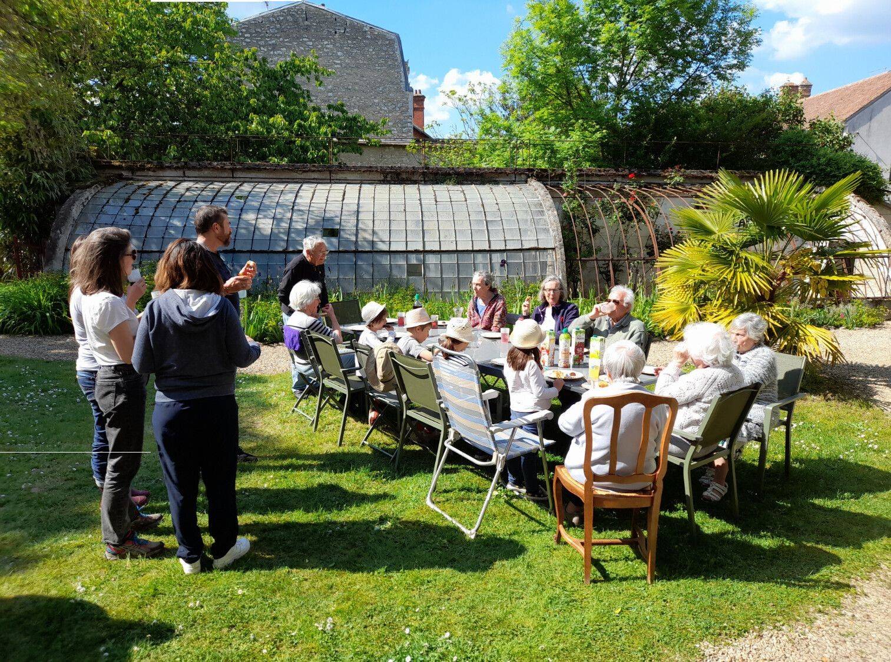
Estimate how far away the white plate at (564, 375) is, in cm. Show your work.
Endpoints: (544, 374), (584, 375)
Real size ≈ 34.0 cm
Size in the image = √((584 − 544)² + (375 − 374)²) = 40 px
Focal length ≈ 550 px
Distance = focal length × real size / size in the image = 550 × 34.0 / 40 = 467.5 cm
